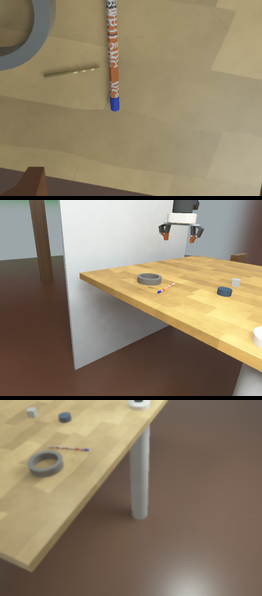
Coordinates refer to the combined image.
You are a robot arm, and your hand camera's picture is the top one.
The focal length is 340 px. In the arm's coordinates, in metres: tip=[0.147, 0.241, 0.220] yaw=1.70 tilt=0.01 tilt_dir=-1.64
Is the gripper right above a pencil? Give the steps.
Pencil: pixel (112, 29)
Spot straight below the gripper: (140, 40)
Gap right in the picture: about -0.024 m
Gap up in the picture: about 0.012 m
Picture right, in the arm's axes = (cos(yaw), sin(yaw)) = (cos(1.70), sin(1.70)) = (-0.129, 0.992)
Picture up, in the arm's axes = (-sin(yaw), cos(yaw)) = (-0.992, -0.129)
Move = gap right * picture right + gap up * picture up = -0.024 * (-0.129, 0.992) + 0.012 * (-0.992, -0.129) = (-0.009, -0.025) m
Goal = tip + move = (0.147, 0.241) + (-0.009, -0.025) = (0.138, 0.216) m
Distance to move = sqrt((-0.009)^2 + (-0.025)^2) = 0.027 m
Lined up (within 0.02 m)? 0.027 >= 0.02, so no
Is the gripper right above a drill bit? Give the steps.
Drill bit: pixel (69, 72)
Spot straight below the gripper: (140, 40)
Gap right in the picture: about -0.063 m
Gap up in the picture: about -0.028 m
Picture right, in the arm's axes = (cos(yaw), sin(yaw)) = (cos(1.70), sin(1.70)) = (-0.129, 0.992)
Picture up, in the arm's axes = (-sin(yaw), cos(yaw)) = (-0.992, -0.129)
Move = gap right * picture right + gap up * picture up = -0.063 * (-0.129, 0.992) + (-0.028) * (-0.992, -0.129) = (0.036, -0.059) m
Goal = tip + move = (0.147, 0.241) + (0.036, -0.059) = (0.183, 0.182) m
Distance to move = sqrt(0.036^2 + (-0.059)^2) = 0.069 m
Lined up (within 0.02 m)? 0.069 >= 0.02, so no
